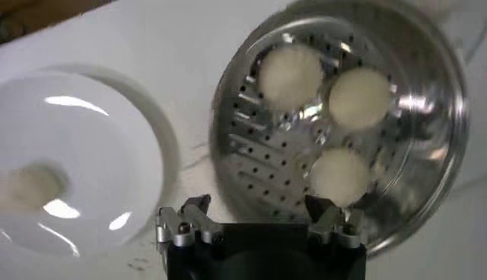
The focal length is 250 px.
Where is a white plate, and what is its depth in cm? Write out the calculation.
Pixel: (73, 126)
Edge pixels: (81, 76), (81, 256)
Apparent size = 256 - 76 = 180 px
Real size ≈ 32.6 cm
Distance from the camera = focal length · real size / apparent size = 250 · 32.6 / 180 = 45.3 cm
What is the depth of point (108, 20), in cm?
41.0
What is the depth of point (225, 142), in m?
0.321
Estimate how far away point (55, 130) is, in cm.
42.3
